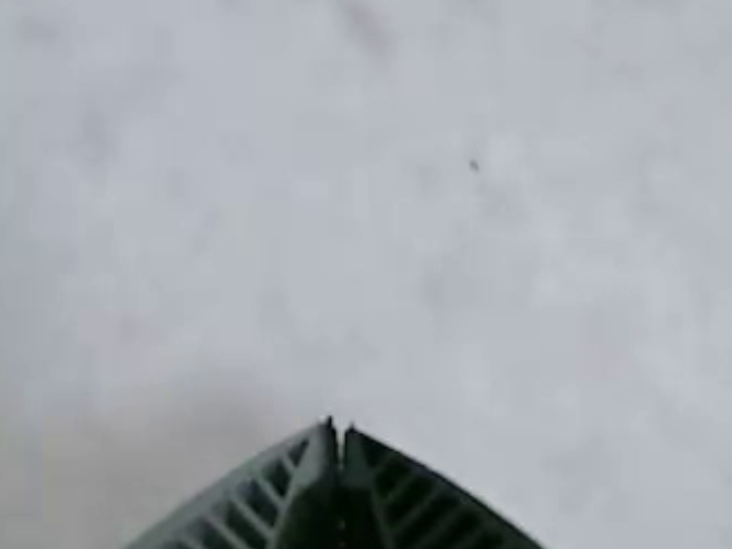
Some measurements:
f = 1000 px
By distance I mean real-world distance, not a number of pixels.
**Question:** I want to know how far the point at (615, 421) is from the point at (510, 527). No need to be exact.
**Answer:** 4 cm

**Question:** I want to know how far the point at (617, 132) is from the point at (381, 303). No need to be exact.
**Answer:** 4 cm

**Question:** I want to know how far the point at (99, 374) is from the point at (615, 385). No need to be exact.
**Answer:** 8 cm

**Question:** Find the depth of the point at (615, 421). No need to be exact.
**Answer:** 14 cm

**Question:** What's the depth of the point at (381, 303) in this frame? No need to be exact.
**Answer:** 15 cm

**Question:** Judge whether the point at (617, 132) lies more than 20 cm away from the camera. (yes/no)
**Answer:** no

